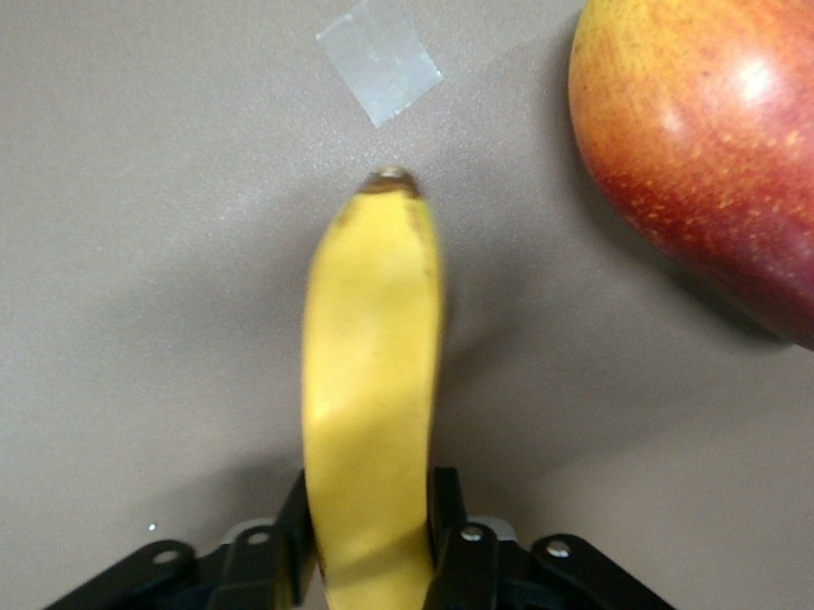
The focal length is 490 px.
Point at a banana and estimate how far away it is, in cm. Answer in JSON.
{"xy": [374, 304], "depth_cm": 11.7}
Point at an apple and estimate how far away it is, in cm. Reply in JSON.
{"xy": [691, 92], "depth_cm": 9.9}
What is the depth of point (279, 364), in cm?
15.1
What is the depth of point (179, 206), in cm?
14.0
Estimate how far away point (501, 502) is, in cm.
16.4
